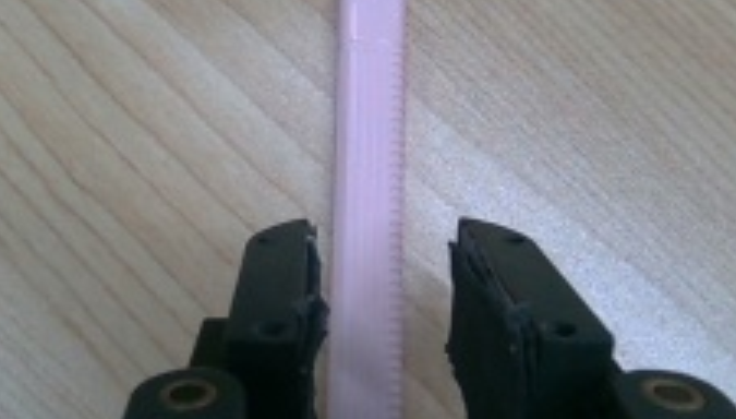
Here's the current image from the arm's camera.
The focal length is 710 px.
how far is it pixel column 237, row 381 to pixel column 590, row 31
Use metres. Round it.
0.10 m

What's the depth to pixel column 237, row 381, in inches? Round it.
3 in

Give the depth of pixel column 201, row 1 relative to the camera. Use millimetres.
142 mm

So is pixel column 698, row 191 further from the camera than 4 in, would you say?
yes

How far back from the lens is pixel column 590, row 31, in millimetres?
138 mm

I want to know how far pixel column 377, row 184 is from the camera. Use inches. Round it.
5 in

